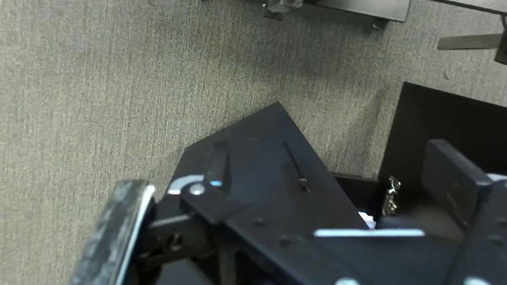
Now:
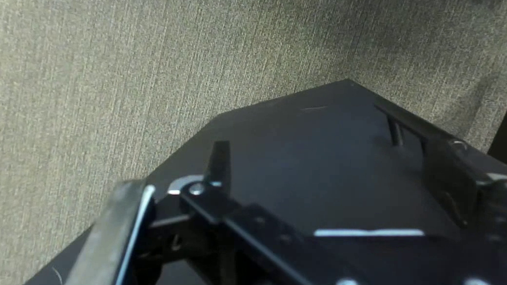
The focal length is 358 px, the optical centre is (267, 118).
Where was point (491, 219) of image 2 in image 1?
on the gripper
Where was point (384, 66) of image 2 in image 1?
[307, 90]
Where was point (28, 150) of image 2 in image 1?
[20, 198]
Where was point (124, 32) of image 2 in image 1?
[95, 89]
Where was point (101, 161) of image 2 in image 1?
[89, 197]
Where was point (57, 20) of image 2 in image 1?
[34, 85]
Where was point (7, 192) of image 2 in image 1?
[5, 237]
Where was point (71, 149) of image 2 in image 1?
[60, 191]
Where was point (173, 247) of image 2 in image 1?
on the gripper
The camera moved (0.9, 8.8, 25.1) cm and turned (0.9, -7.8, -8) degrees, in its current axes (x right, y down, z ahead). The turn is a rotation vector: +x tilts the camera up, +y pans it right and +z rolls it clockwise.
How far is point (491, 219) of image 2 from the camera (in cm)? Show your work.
Same point in image 1: it moves with the camera, so can't triangulate
Depth by eye ~ 9.2 cm
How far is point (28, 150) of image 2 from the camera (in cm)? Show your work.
Same point in image 1: (20, 198)
Lens distortion: small
Without the rotation = (20, 198) rotated by (-0.9, 7.8, 8) degrees = (77, 168)
Shift in x = 77 - 28 = 49 px
Pixels from centre = 77 - 267 = -190 px
Depth = (focal length * move right - pixels from centre * move ahead) / shift = (358 * 0.9 - (-190) * 25.1) / 49 = (322.2 - (-4769)) / 49 = 5091.2 / 49 = 103.9 cm
